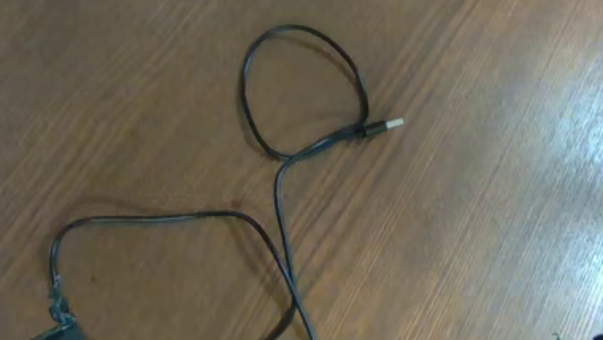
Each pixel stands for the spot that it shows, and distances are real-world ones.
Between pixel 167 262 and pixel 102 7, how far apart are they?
195 millimetres

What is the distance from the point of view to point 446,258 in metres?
0.34

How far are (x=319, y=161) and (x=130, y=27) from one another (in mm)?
169

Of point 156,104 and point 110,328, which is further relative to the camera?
point 156,104

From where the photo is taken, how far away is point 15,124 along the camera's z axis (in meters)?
0.36

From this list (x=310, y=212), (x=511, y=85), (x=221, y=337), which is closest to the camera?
(x=221, y=337)

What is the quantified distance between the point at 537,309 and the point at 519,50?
0.648 ft

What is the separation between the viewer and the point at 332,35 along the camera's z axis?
0.39 m

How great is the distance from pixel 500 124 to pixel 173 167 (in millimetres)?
235

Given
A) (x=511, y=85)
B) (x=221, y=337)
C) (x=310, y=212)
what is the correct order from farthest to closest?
(x=511, y=85) > (x=310, y=212) > (x=221, y=337)

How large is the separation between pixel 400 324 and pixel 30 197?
0.821ft

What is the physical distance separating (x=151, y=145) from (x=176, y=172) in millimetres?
26

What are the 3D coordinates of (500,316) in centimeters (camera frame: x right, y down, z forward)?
(13.2, 9.7, 32.8)

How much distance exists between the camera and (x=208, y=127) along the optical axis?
0.36 meters

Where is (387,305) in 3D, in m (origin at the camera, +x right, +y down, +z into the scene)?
(0.056, 0.088, 0.329)

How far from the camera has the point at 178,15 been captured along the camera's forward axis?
1.278ft

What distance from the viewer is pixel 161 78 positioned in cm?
37.3

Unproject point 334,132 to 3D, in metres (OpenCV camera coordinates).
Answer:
(0.024, -0.026, 0.365)

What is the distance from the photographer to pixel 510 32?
0.40 metres

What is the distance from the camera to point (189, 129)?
1.188 ft

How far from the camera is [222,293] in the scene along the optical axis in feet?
1.08

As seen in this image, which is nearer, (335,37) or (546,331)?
(546,331)
